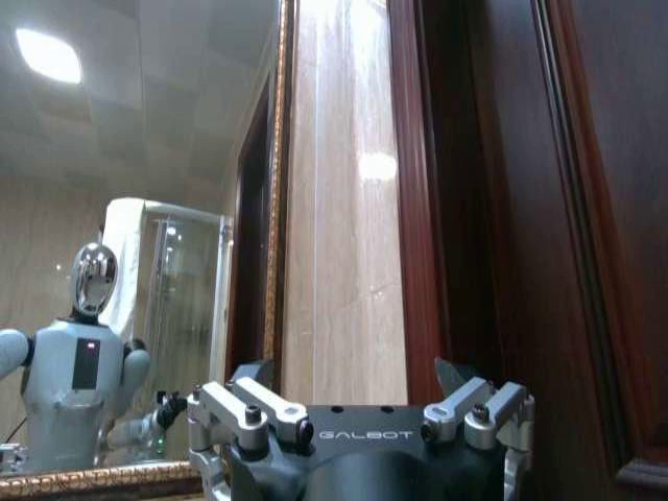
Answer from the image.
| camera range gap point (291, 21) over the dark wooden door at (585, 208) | 60 centimeters |
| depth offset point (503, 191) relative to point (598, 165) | 11 centimeters |
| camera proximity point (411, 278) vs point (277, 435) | Point (277, 435) |
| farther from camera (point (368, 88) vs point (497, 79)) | Point (368, 88) |
